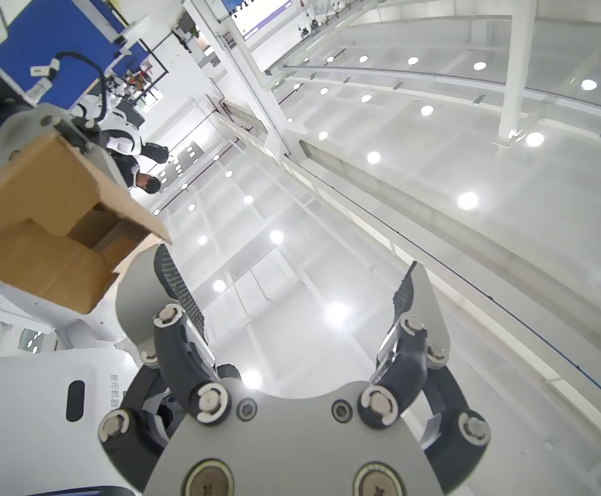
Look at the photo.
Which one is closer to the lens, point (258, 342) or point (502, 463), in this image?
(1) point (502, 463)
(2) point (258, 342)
1
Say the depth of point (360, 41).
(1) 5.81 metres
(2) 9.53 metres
1
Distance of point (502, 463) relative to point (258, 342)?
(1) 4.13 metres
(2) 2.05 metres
1
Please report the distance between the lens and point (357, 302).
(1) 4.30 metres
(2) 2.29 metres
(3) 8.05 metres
1
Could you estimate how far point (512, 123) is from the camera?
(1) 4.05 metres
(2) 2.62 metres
2
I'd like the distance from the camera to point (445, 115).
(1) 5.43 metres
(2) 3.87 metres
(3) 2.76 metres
2
